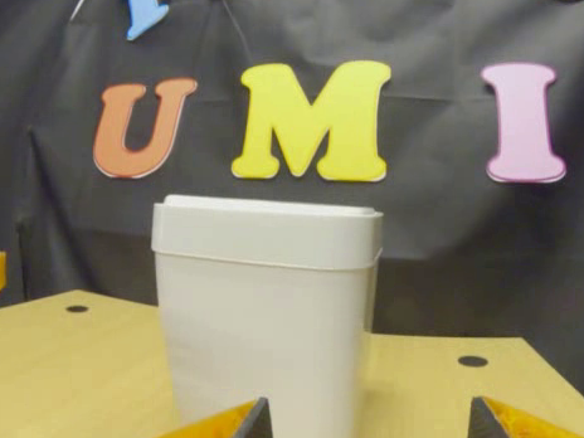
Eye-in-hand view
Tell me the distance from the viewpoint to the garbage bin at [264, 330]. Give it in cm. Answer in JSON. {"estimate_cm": 32.0}
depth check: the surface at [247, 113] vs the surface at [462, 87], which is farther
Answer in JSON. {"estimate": "surface at [247, 113]"}
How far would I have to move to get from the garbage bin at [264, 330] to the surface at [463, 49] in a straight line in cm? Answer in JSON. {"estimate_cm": 79.2}
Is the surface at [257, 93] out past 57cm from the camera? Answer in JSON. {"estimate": true}
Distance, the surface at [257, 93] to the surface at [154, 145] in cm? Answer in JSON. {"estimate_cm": 30.0}
